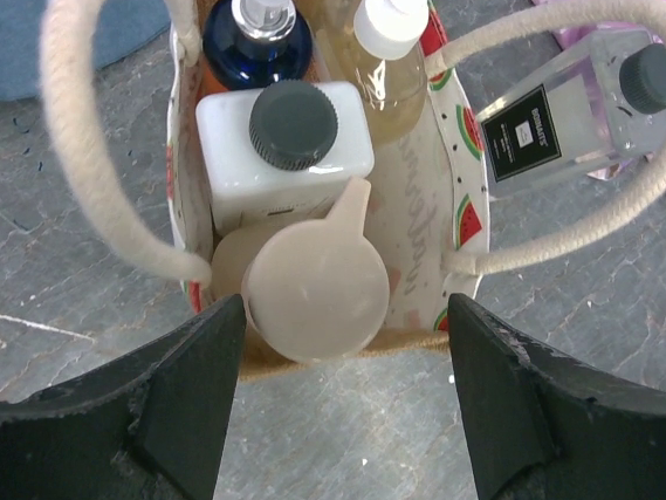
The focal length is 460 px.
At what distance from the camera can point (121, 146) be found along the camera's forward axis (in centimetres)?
33.6

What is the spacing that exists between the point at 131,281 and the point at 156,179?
0.250 feet

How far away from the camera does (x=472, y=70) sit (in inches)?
16.24

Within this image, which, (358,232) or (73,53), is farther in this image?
(358,232)

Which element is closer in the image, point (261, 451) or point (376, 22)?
point (376, 22)

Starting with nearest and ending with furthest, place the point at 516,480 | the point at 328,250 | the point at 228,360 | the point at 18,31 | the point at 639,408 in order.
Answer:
1. the point at 639,408
2. the point at 516,480
3. the point at 228,360
4. the point at 328,250
5. the point at 18,31

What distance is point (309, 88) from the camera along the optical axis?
0.18 m

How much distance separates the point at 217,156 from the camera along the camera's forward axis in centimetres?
19.1

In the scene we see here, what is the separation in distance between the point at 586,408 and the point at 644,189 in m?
0.14

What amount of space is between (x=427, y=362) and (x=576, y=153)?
197 millimetres

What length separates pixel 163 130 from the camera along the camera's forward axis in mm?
344

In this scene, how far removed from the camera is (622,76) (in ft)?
0.79

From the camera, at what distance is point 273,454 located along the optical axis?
0.34 metres

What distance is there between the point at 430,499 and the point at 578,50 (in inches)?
13.57

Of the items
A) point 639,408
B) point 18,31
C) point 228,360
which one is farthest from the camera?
point 18,31

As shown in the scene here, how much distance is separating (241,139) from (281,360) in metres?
0.10

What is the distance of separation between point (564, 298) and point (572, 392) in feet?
1.27

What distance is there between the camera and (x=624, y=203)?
6.55 inches

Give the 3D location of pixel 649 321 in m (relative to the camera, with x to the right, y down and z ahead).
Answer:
(0.312, 0.071, 0.436)

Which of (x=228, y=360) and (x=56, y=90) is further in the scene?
(x=228, y=360)

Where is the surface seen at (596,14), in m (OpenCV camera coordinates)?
(0.099, -0.089, 0.165)

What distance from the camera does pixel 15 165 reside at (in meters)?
0.32

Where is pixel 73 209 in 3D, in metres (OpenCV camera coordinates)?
(-0.182, -0.029, 0.326)
